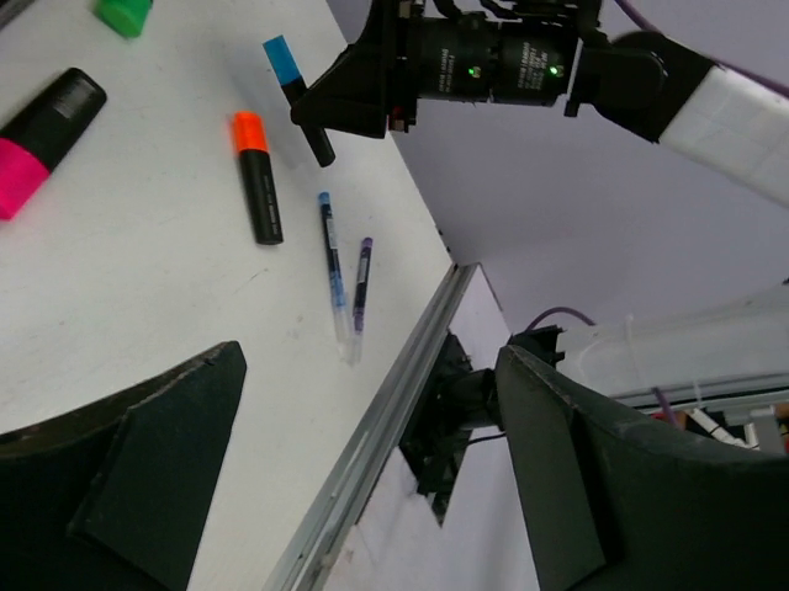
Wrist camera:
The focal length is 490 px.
In the picture, if the orange highlighter at (x=257, y=180) slid a little to the right, would the sideways gap between the orange highlighter at (x=257, y=180) and the pink highlighter at (x=43, y=142) widen? Answer: yes
Which of the pink highlighter at (x=43, y=142) or the metal rail at (x=370, y=425) could be slid right, as the camera sees it, without getting any closer to the other? Answer: the metal rail
Suppose we store range-from-camera for the orange highlighter at (x=257, y=180) and the pink highlighter at (x=43, y=142). Which gets the minimum of the two ranges, the pink highlighter at (x=43, y=142) or the orange highlighter at (x=257, y=180)? Answer: the pink highlighter
Which of the pink highlighter at (x=43, y=142) or the metal rail at (x=370, y=425) has the larger y coordinate if y increases downward in the image? Answer: the metal rail
